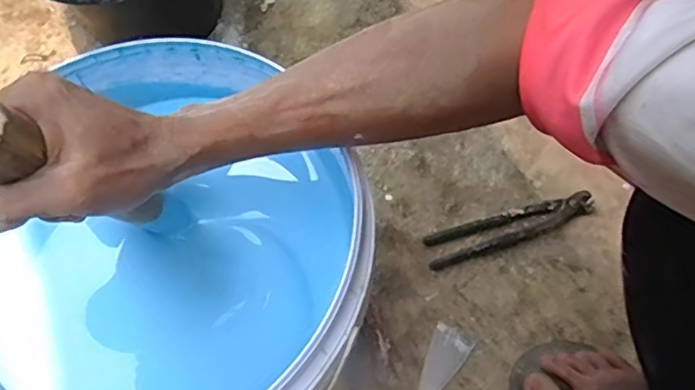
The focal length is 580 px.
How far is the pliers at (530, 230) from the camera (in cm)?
74.3
